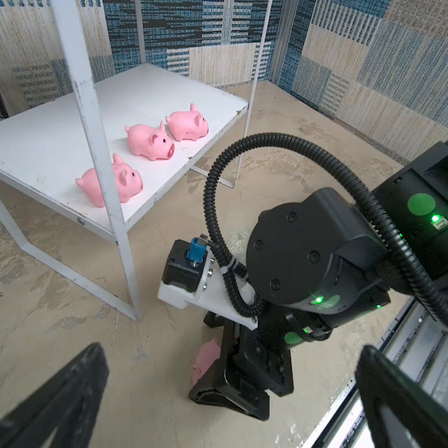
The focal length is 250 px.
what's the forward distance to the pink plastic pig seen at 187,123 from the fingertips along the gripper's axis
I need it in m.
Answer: 0.236 meters
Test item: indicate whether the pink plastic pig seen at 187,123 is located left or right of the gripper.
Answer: left
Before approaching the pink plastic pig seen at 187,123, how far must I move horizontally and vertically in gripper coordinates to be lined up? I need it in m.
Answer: left 0.049 meters, up 0.048 meters
